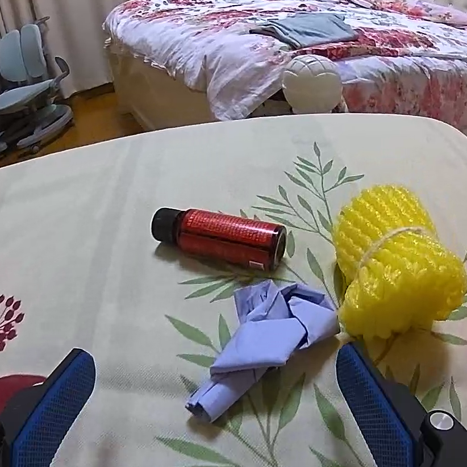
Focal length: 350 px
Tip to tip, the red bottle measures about 0.071 m.
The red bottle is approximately 0.022 m in width.
